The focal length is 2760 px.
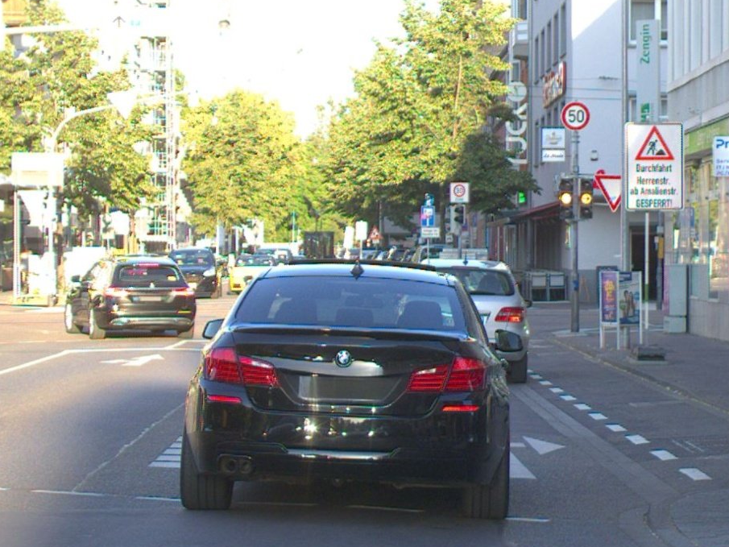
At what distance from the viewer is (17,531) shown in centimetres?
1427

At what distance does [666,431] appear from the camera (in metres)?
24.6

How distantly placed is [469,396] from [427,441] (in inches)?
14.5

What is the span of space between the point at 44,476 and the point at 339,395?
12.9ft

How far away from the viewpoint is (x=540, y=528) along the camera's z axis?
15.5 metres

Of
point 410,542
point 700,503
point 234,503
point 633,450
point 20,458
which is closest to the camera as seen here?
point 410,542

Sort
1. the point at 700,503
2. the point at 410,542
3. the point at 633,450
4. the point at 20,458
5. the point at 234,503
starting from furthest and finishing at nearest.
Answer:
the point at 633,450 > the point at 20,458 > the point at 700,503 > the point at 234,503 > the point at 410,542

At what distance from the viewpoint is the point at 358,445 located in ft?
48.3

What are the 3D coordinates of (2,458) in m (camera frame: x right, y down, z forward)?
(-2.53, 1.28, 19.27)

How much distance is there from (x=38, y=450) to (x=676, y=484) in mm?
4713

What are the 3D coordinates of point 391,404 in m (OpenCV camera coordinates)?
(0.15, 0.69, 14.67)

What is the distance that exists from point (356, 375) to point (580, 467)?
6.22m

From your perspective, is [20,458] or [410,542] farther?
[20,458]

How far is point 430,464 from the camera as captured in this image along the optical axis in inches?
575

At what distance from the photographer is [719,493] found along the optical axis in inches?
689

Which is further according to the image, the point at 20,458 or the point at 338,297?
the point at 20,458

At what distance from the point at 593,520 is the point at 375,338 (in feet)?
6.88

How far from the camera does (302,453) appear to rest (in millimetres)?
14733

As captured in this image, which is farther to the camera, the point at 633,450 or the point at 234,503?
the point at 633,450

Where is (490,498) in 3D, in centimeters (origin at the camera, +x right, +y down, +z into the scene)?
(70, 124, 1533)

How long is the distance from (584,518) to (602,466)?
4718 mm

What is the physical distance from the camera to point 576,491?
1845cm

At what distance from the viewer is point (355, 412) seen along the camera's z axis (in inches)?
576
